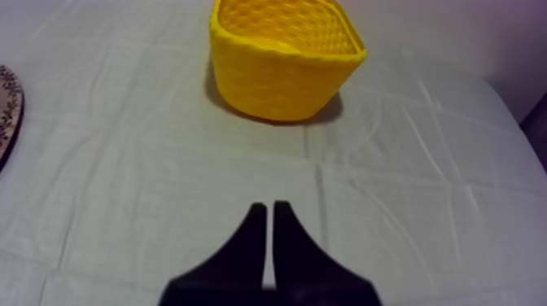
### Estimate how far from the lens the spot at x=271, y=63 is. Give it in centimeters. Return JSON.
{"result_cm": 29.8}

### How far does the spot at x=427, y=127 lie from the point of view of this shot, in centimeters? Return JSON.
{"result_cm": 45.7}

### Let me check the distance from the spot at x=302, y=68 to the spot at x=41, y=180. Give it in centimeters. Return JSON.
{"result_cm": 28.6}

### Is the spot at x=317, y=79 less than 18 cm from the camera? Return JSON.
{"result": false}

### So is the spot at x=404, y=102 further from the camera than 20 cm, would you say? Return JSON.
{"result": true}

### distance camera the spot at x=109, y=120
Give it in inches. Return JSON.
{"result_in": 12.3}

